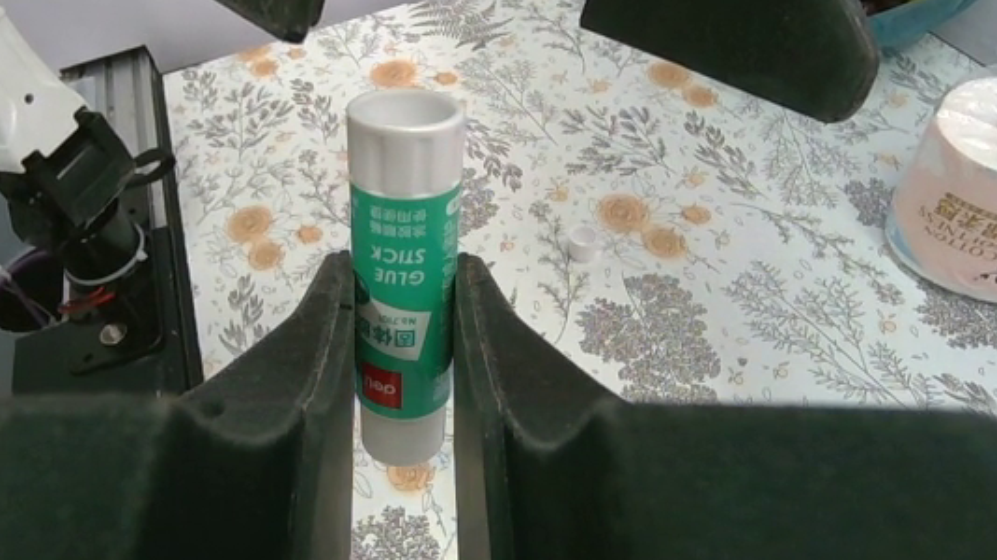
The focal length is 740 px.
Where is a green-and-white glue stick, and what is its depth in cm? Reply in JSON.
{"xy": [404, 131], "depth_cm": 11.3}
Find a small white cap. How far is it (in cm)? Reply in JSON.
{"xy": [400, 443], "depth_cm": 13.2}
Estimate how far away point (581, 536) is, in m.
0.030
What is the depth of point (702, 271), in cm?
52.5
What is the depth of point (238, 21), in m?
0.838
